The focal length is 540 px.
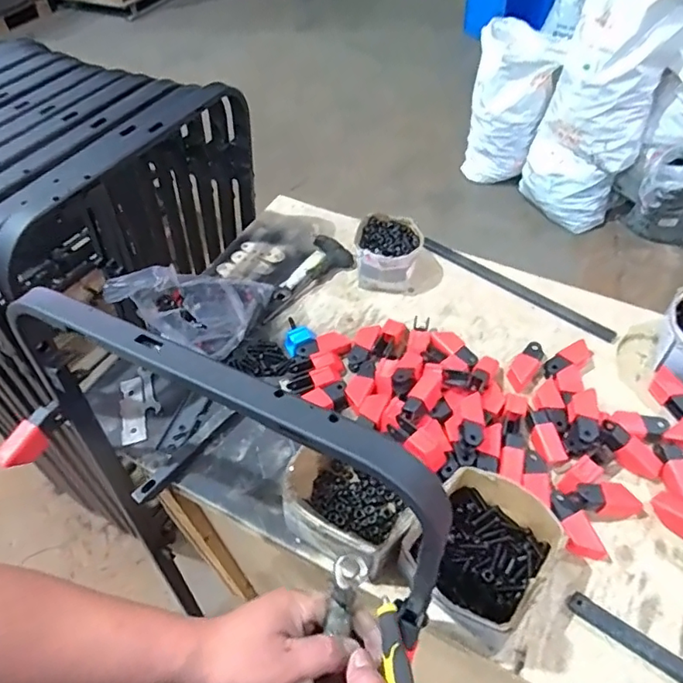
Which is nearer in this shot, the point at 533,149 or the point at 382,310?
the point at 382,310

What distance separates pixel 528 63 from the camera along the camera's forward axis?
2201 millimetres

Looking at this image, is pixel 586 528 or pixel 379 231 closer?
pixel 586 528

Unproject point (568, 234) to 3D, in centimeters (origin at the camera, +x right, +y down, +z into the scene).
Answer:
(103.6, -49.1, 246.1)

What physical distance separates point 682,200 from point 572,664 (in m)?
2.183

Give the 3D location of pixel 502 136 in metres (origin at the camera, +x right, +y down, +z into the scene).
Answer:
(0.731, -0.928, 2.438)

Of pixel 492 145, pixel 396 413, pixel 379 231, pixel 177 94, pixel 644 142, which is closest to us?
pixel 396 413

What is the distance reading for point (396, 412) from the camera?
0.759 metres

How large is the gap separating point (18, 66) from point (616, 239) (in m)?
2.285

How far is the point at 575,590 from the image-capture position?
630 millimetres

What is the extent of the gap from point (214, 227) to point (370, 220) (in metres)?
0.386

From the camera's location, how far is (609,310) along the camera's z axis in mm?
921

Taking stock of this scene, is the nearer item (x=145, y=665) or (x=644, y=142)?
(x=145, y=665)

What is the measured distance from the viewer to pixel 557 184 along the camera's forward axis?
2297mm

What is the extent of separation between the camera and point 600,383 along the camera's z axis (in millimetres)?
821

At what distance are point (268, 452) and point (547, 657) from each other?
0.419 meters

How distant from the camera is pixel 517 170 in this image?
252.7cm

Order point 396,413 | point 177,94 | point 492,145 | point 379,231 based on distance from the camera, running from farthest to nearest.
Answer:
point 492,145 → point 379,231 → point 177,94 → point 396,413

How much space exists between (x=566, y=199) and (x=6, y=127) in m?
2.107

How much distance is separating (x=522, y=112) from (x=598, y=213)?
0.563 meters

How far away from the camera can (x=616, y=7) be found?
6.372 ft

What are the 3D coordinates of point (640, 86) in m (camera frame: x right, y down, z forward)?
(1.133, -0.968, 2.042)

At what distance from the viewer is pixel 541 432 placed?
0.739 meters
